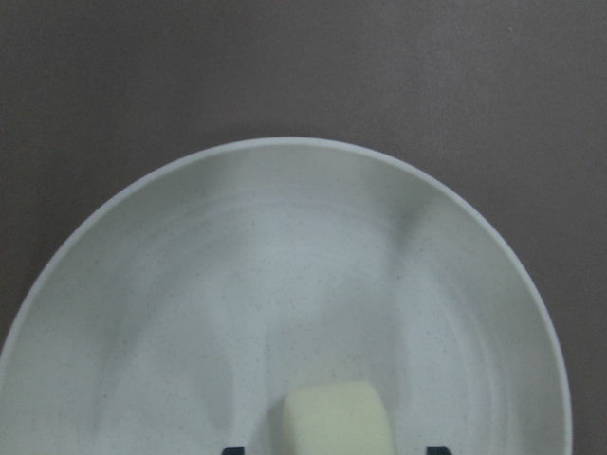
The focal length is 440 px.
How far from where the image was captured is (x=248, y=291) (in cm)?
17.5

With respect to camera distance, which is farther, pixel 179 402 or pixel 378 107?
pixel 378 107

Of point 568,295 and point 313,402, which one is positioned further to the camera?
point 568,295

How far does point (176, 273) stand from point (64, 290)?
3.9 cm

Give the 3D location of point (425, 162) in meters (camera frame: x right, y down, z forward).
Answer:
(0.052, -0.029, 0.191)

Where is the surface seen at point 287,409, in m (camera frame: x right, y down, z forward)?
(-0.006, 0.066, 0.163)

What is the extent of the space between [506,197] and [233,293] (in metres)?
0.124

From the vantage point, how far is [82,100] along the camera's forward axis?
0.181 m

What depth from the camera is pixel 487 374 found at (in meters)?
0.174

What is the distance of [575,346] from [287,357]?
122mm

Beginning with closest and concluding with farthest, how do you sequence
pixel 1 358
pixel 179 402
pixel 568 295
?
pixel 1 358 < pixel 179 402 < pixel 568 295

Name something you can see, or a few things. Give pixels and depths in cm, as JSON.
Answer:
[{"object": "bun", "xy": [337, 416], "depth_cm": 15.7}, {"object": "plate", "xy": [285, 265], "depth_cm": 17.7}]

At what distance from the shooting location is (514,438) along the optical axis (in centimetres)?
16.9

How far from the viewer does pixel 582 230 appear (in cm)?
19.3

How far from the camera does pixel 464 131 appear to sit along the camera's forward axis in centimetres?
19.4

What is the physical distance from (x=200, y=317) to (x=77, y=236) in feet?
0.175

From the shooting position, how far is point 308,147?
161 millimetres

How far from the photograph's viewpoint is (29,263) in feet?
0.562
